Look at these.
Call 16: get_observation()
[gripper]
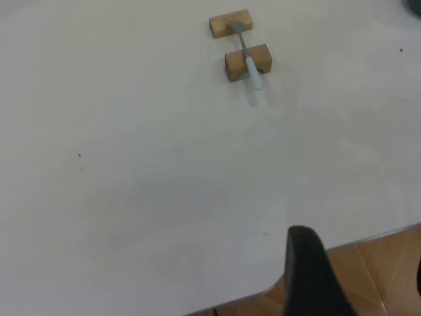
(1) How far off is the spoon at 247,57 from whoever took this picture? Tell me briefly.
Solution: About 0.557 m from the camera.
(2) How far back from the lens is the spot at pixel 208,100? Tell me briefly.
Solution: Roughly 0.567 m.
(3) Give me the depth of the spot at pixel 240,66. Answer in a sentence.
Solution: It's 0.558 m away.
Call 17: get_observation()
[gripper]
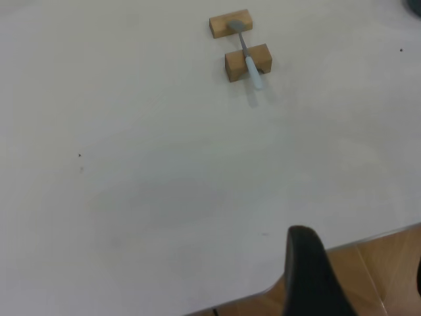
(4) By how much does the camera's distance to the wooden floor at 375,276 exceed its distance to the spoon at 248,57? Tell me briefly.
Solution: About 0.550 m further away.
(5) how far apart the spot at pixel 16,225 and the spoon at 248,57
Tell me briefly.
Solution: Just about 0.369 m.
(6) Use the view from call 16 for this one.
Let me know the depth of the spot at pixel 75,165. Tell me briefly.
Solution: Close to 0.530 m.
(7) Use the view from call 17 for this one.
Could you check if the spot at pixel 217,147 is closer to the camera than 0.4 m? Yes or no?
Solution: no
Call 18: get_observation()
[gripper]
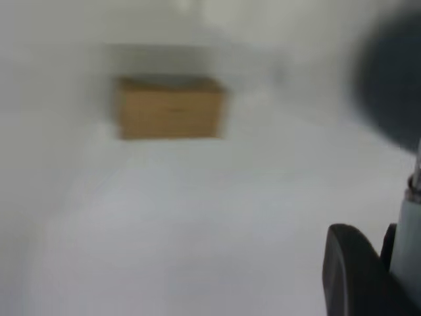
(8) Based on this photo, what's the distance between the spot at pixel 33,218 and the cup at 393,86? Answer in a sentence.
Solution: I'd say 0.263 m.
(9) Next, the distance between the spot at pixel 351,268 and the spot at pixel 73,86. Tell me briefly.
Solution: Looks like 0.194 m.
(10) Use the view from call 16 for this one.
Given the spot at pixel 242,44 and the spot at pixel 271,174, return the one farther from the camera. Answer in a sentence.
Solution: The spot at pixel 242,44, it's more distant.
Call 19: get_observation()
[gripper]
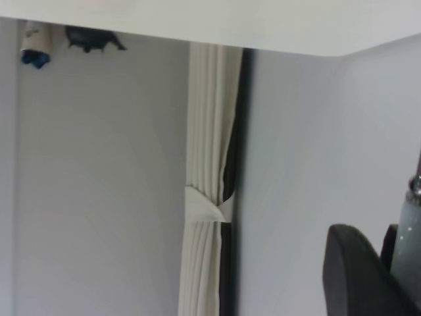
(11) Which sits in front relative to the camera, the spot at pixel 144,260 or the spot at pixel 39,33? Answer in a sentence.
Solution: It looks like the spot at pixel 39,33 is nearer.
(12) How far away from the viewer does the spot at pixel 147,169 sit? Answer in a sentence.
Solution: It's roughly 1.519 m from the lens.
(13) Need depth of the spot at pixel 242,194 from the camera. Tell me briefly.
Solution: 1.214 m, roughly.
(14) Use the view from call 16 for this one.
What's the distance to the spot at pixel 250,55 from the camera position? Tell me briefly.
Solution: Maybe 0.563 m.
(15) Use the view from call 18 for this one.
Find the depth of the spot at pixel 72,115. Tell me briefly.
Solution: Looks like 0.244 m.
